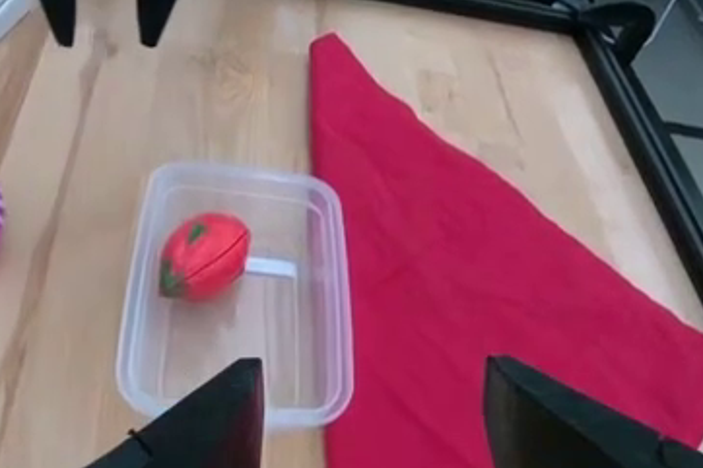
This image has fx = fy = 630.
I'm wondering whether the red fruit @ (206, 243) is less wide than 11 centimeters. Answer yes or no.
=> yes
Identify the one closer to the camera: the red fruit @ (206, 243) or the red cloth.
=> The red fruit is closer to the camera.
